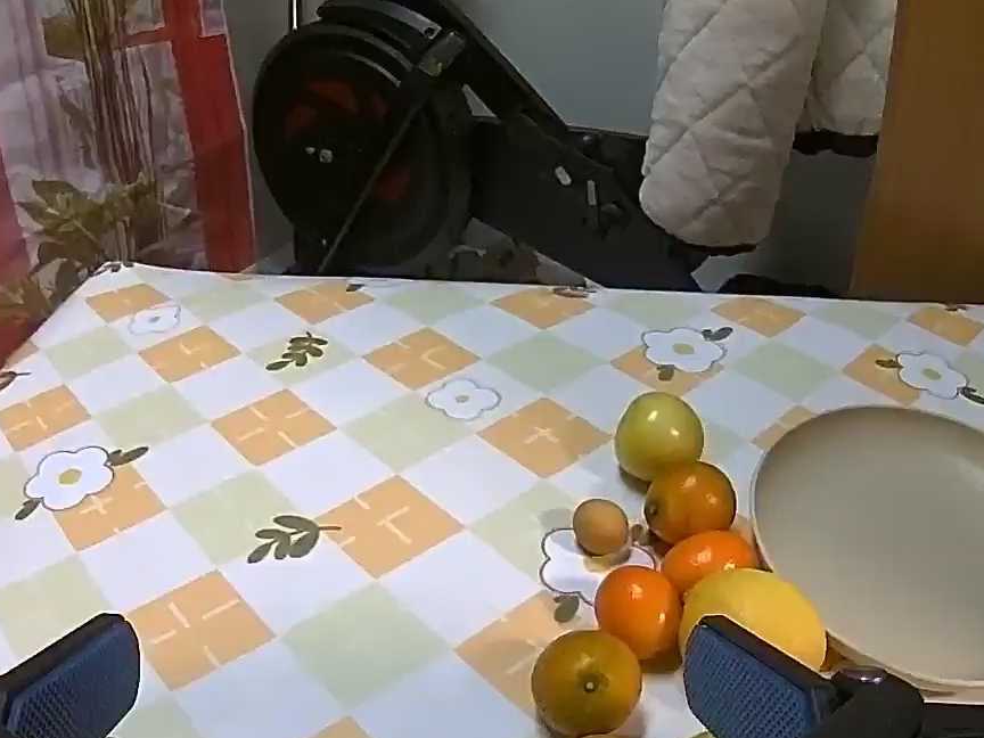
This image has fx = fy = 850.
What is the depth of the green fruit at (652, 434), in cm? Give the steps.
True size ≈ 4.6 cm
Edges: (615, 450), (697, 416)
Size in pixels = √((697 - 615)² + (450 - 416)²) = 89 px
Distance from the camera = focal length · true size / size in pixels = 850 · 4.6 / 89 = 43.9 cm
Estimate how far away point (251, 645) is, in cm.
36.6
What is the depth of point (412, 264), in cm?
146.1
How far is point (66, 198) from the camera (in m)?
0.98
